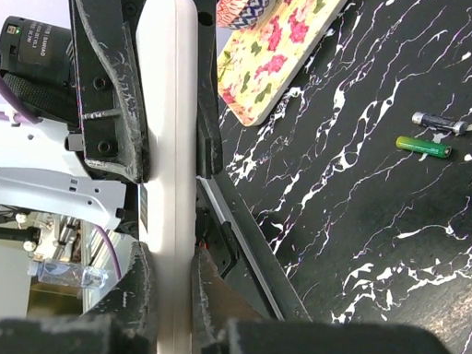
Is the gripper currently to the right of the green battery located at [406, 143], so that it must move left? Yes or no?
no
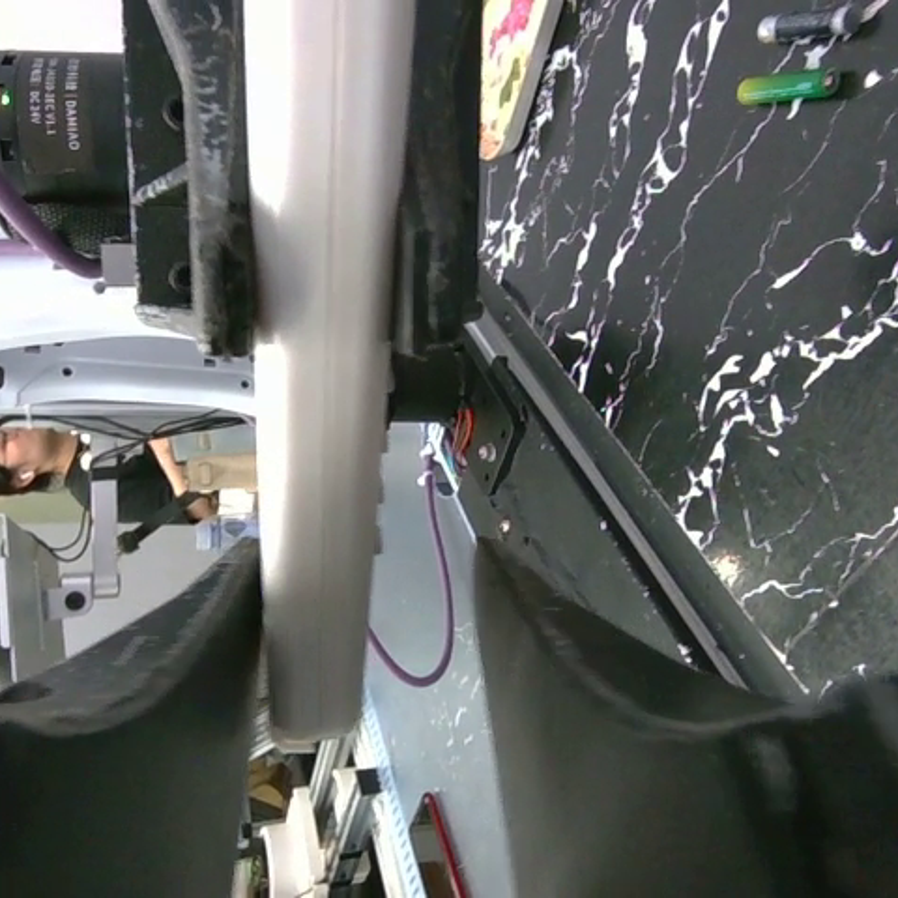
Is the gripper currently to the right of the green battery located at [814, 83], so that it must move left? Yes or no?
no
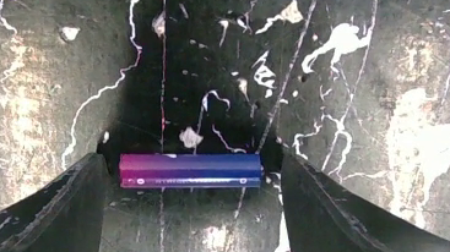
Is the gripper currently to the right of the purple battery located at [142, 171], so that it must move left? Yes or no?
yes
